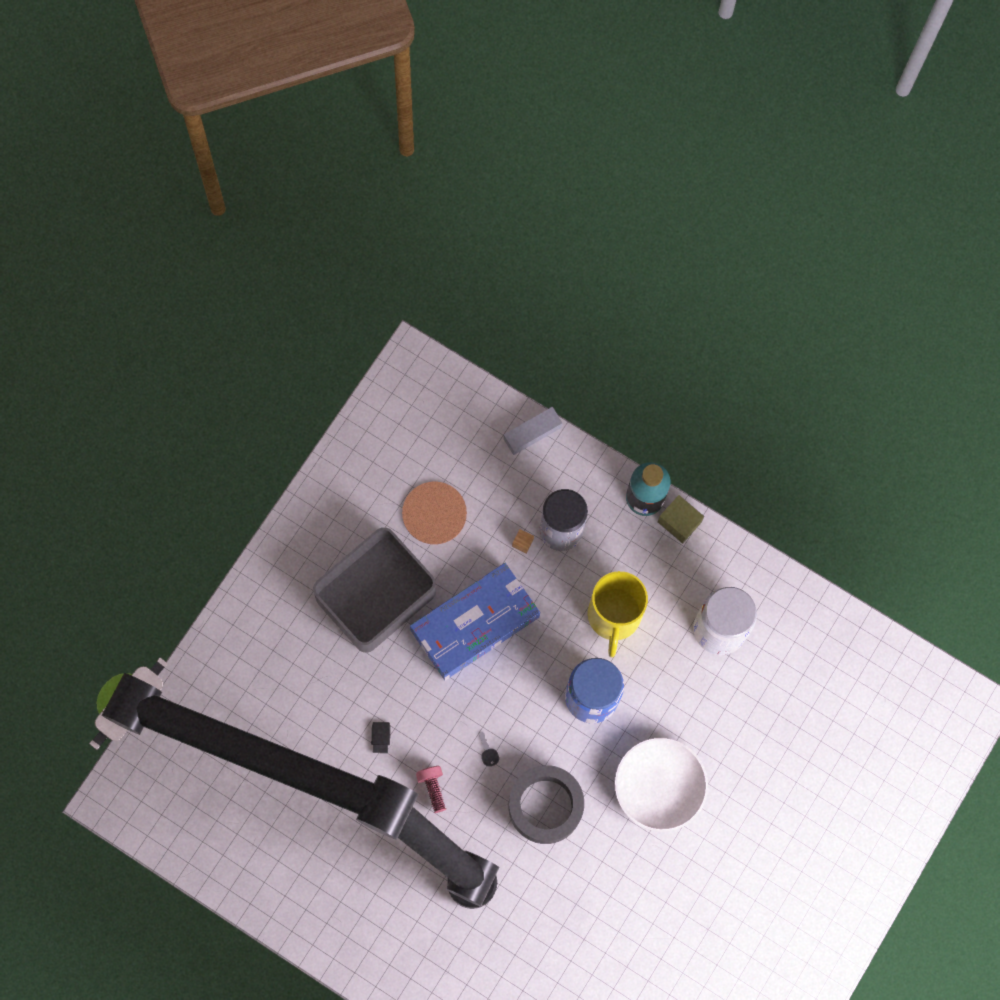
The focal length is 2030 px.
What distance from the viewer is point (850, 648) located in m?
3.05

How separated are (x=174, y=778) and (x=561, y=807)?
0.57 m

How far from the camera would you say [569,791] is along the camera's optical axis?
2946mm

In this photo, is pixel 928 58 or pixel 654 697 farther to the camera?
pixel 928 58

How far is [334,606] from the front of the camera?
3.04m

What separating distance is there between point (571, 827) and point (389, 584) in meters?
0.46

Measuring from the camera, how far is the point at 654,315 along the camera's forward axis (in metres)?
3.85

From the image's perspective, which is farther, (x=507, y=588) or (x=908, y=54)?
(x=908, y=54)

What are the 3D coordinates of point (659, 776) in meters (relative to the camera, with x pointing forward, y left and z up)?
(2.987, -0.234, -0.406)

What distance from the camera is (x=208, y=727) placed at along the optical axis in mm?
2506

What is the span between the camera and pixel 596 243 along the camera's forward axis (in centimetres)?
388.2

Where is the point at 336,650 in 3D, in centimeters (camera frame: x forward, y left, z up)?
(302.9, 24.4, -22.4)

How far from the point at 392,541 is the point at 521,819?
463 millimetres

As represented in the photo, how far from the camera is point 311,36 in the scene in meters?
3.48

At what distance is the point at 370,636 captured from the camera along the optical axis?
3033 millimetres

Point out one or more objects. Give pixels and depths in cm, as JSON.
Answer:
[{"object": "block", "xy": [680, 519], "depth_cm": 305.4}, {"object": "plug", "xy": [380, 737], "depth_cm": 298.8}]

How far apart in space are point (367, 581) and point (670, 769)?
1.740ft
